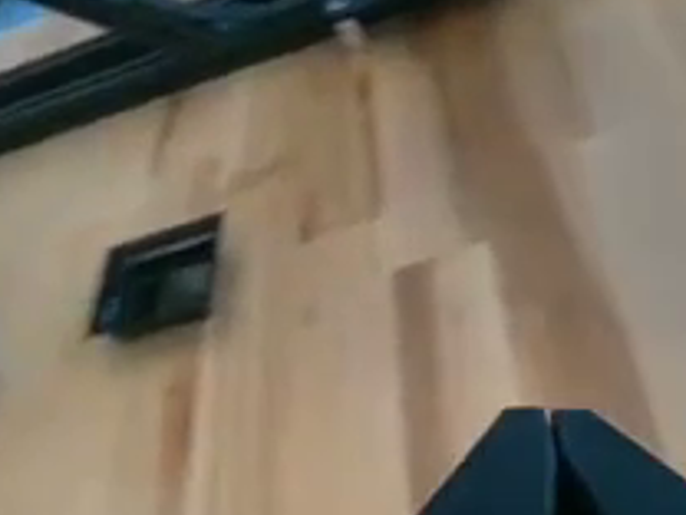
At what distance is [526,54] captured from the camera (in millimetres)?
538

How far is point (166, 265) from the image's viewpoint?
50.8 cm

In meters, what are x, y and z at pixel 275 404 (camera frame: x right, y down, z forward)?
(-0.025, 0.058, 0.425)

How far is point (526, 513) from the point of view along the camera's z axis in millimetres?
78

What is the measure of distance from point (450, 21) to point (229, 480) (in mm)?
302

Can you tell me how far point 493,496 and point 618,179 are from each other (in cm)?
38.0

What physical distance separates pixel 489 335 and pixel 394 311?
0.047m

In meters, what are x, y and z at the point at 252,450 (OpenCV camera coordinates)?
(-0.033, 0.074, 0.412)

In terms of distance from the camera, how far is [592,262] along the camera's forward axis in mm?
414

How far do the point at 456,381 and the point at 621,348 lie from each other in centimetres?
6.3

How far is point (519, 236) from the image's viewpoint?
44.2cm

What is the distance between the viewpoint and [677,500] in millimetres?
79

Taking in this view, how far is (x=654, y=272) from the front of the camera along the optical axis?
0.396 meters

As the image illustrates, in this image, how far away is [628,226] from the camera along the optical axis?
420 mm

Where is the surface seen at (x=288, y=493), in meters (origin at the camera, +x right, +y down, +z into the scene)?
(-0.018, 0.085, 0.390)

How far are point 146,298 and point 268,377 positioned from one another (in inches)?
3.45

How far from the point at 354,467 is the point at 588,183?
160 millimetres

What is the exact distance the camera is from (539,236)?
0.438m
